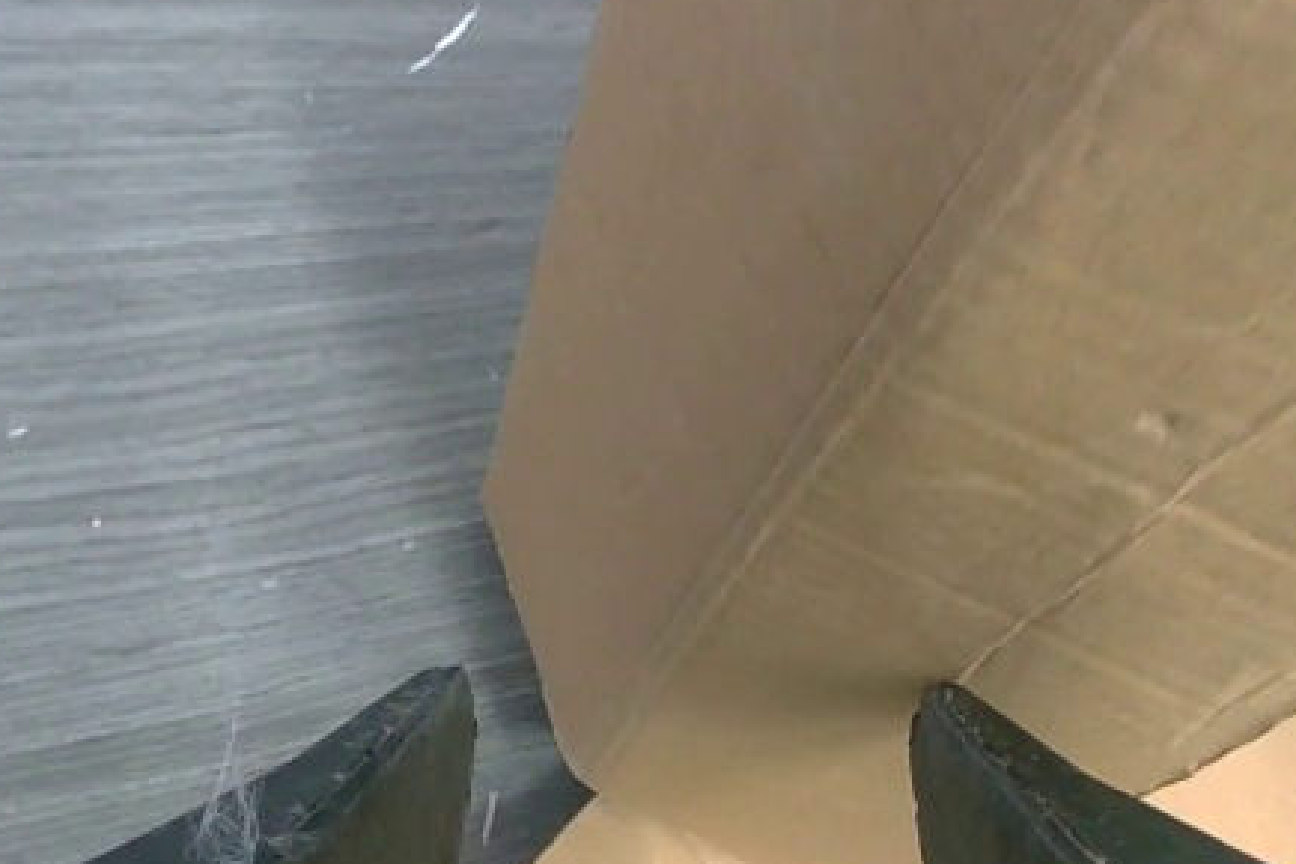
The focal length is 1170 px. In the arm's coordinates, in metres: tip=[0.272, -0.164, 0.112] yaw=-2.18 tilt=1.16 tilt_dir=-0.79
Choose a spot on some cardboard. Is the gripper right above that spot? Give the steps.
Cardboard: pixel (1071, 311)
Where the gripper would land: (626, 705)
Gap right in the image ~ 0.006 m
Gap up in the image ~ 0.024 m
Image right, in the arm's axes = (cos(yaw), sin(yaw)) = (cos(-2.18), sin(-2.18)) = (-0.572, -0.820)
Image up, in the arm's axes = (-sin(yaw), cos(yaw)) = (0.820, -0.572)
Move = gap right * image right + gap up * image up = 0.006 * (-0.572, -0.820) + 0.024 * (0.820, -0.572) = (0.016, -0.019) m
New position = tip + move = (0.272, -0.164) + (0.016, -0.019) = (0.288, -0.183) m
Distance to move = sqrt(0.016**2 + (-0.019)**2) = 0.025 m
Lined up (within 0.02 m)? 0.025 >= 0.02, so no
